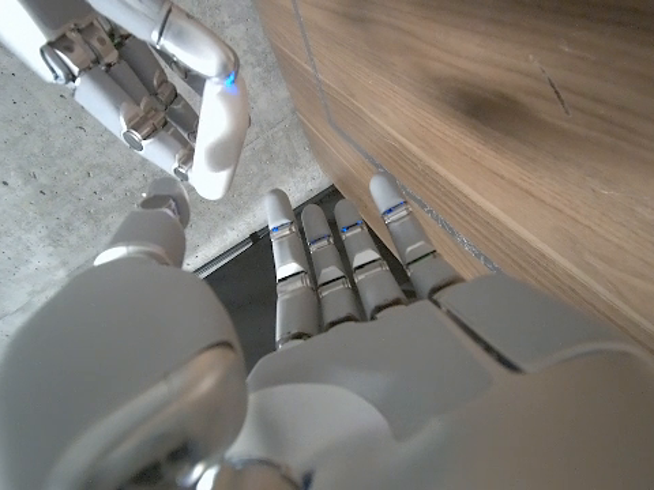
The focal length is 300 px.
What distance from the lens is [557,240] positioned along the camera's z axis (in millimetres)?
237

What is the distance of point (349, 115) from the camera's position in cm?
46.3

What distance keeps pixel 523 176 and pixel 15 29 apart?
31.2cm

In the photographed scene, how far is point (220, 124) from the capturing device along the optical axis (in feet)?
0.467

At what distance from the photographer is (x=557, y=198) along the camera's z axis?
8.53 inches

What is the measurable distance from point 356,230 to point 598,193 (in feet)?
0.490

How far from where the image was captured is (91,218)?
66.2cm

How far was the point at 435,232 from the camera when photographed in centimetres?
42.0

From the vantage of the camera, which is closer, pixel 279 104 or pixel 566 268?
pixel 566 268

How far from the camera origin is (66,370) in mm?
42

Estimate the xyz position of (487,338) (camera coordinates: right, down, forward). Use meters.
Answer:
(0.034, 0.018, 0.066)

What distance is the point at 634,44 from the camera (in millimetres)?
140

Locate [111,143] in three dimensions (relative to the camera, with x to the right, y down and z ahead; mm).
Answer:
(-441, -190, 592)

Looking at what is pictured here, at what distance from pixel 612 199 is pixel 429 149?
0.533 feet

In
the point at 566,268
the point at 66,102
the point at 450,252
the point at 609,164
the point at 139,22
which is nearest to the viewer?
the point at 139,22

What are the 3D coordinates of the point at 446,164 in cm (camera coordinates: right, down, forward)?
(11.6, -7.3, 31.0)

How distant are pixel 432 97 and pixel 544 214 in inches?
4.92

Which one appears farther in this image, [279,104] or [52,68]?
[279,104]

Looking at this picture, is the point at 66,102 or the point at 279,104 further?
the point at 279,104

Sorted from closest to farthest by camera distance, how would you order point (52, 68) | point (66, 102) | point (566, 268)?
point (52, 68) < point (566, 268) < point (66, 102)

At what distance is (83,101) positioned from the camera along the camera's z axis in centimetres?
16.6

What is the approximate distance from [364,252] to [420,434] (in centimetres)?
9.4

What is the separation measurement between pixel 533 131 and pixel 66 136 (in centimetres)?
72.6
